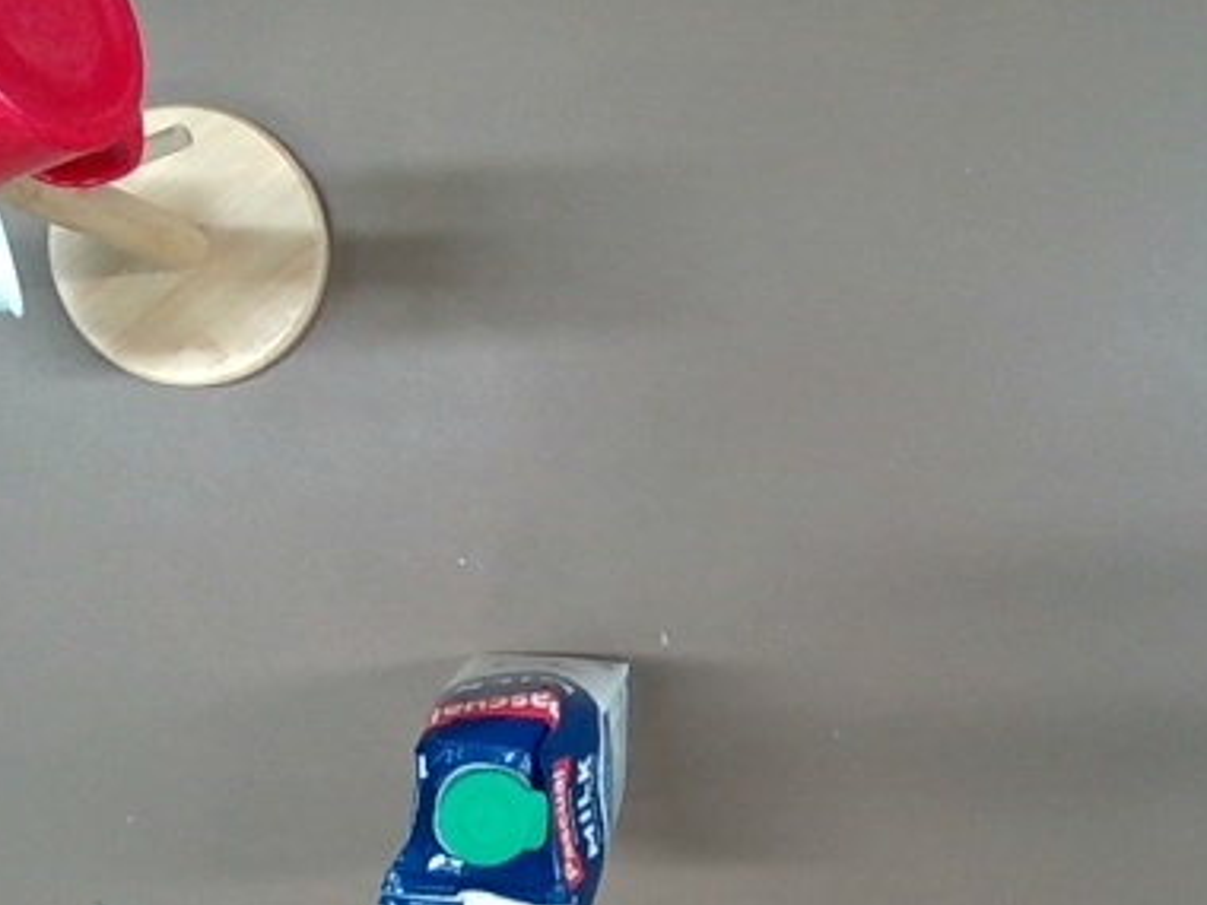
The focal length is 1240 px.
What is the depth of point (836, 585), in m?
0.587
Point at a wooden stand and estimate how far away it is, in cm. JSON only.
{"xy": [217, 319], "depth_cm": 55.9}
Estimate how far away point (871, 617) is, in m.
0.588
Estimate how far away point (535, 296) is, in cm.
57.1
